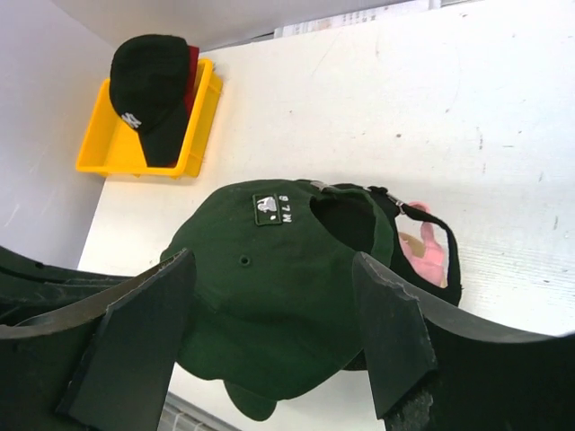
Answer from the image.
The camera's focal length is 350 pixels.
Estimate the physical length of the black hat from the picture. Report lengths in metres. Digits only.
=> 0.254
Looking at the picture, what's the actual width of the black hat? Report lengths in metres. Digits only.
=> 0.142
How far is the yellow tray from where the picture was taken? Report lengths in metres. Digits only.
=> 0.893
